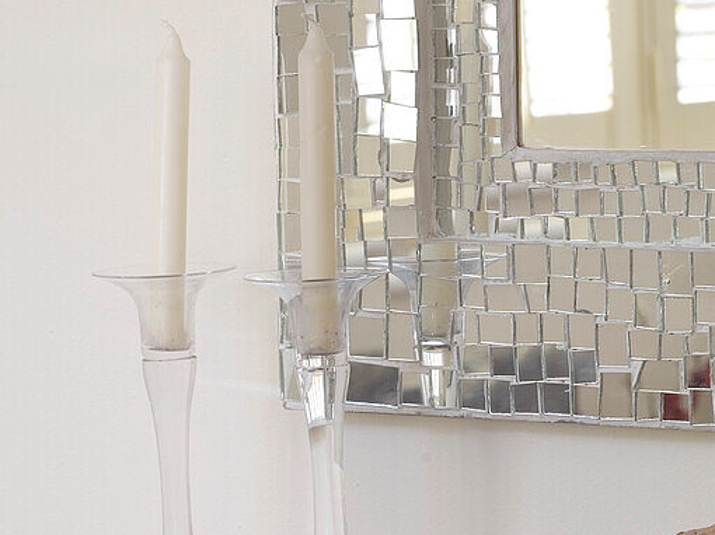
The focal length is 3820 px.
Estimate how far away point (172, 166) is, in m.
2.723
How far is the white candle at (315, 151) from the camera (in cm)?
269.8
